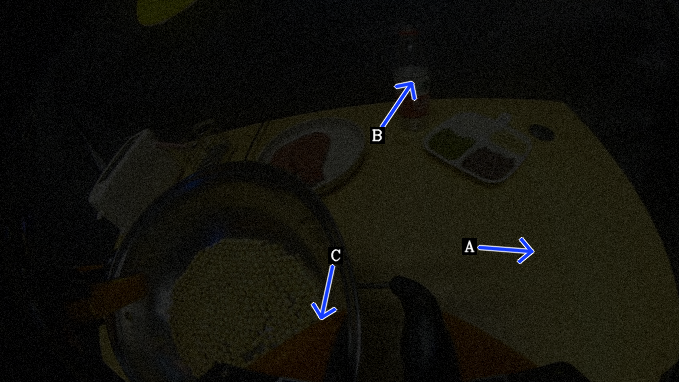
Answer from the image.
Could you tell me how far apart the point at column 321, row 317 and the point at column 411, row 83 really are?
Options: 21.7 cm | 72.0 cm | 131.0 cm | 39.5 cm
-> 39.5 cm
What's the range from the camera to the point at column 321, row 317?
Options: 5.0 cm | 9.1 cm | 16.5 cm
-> 16.5 cm
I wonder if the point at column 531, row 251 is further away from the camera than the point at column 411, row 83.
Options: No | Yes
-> No
